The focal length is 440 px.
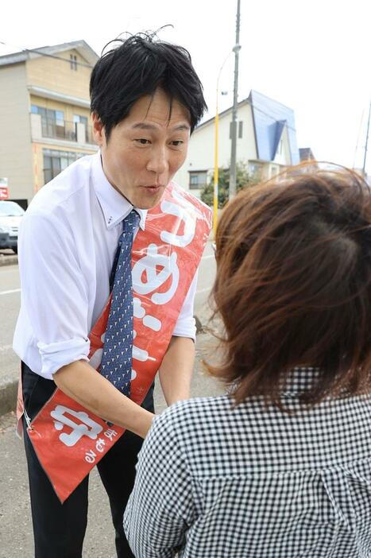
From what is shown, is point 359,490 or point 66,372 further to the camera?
point 66,372

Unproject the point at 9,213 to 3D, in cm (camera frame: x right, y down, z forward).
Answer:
(-470, -176, 1173)

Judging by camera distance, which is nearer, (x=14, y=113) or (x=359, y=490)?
(x=359, y=490)

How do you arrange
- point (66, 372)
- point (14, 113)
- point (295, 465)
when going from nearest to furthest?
point (295, 465) < point (66, 372) < point (14, 113)

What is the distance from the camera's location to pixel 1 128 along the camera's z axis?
64.8 ft

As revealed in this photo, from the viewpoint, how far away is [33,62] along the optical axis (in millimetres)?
18703

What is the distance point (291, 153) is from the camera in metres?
34.0

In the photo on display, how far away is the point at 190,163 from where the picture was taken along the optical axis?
28562mm

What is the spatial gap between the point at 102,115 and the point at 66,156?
21.6 meters

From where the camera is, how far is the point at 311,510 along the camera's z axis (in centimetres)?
77

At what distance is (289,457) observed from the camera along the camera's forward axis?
755 mm

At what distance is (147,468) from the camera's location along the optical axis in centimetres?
81

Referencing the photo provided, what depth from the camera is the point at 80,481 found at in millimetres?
1287

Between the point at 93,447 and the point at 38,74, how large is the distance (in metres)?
21.0

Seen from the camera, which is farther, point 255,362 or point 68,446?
point 68,446

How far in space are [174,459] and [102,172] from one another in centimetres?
84

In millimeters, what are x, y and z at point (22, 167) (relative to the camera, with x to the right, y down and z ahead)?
(-7445, -5103, 20016)

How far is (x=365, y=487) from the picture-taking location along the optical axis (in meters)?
0.81

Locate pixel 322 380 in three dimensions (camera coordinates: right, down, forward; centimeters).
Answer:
(24, 18, 78)

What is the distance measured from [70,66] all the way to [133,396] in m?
22.2

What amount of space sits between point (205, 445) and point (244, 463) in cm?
7

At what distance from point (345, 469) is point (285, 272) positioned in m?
0.38

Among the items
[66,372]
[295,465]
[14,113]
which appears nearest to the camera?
[295,465]
